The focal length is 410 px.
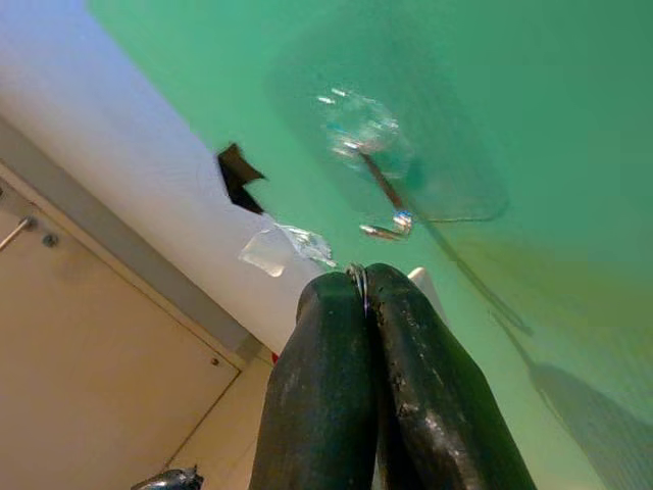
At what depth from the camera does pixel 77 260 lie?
921mm

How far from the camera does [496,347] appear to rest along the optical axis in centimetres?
14.7

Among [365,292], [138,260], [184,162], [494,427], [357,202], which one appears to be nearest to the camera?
[494,427]

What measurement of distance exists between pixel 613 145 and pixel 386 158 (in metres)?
0.051

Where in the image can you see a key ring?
(357, 274)

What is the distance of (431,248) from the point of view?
125mm

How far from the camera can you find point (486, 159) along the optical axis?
0.282ft

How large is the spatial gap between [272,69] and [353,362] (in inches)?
3.15

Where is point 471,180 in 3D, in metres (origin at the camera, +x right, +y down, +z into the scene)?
(0.033, -0.014, 0.093)

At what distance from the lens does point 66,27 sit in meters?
0.182

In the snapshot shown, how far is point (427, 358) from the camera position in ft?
0.210

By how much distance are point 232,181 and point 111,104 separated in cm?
9.9

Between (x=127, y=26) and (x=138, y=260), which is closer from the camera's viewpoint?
(x=127, y=26)

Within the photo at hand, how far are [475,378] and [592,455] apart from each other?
0.144m

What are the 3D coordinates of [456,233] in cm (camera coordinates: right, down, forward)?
(3.5, -0.2, 11.2)

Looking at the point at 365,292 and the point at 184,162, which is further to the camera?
the point at 184,162

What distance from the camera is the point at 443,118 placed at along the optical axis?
0.278ft

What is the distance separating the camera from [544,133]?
73mm
